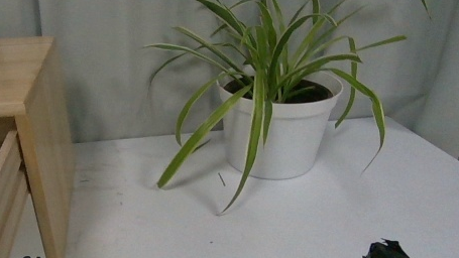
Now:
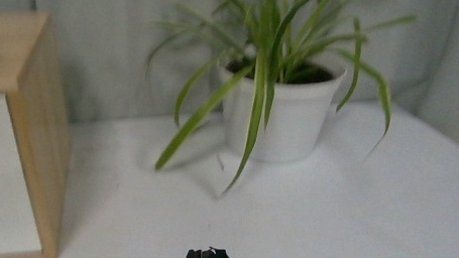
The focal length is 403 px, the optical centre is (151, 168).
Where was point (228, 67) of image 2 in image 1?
[227, 87]
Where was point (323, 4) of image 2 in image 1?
[318, 24]
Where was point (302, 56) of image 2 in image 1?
[298, 76]
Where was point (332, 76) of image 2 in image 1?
[328, 94]
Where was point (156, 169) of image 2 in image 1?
[159, 187]
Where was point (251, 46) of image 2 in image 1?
[249, 67]
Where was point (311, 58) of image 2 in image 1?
[307, 77]
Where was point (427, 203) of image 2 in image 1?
[425, 217]
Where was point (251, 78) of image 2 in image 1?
[250, 97]
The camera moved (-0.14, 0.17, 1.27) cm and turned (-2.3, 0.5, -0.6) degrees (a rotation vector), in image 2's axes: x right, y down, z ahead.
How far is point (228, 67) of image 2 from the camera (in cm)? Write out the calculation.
Match in image 1: (227, 87)
Lens distortion: small
Corrected for the turn = (227, 87) rotated by (2.3, -0.5, 0.6) degrees = (225, 71)
Parallax in y = 71 - 67 = 4 px, too small to triangulate
Depth ≈ 59.7 cm
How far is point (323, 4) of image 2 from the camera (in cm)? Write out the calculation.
Match in image 1: (318, 24)
Lens distortion: small
Corrected for the turn = (318, 24) rotated by (2.3, -0.5, 0.6) degrees = (318, 8)
Parallax in x = 318 - 323 = -5 px, too small to triangulate
Depth ≈ 55.8 cm
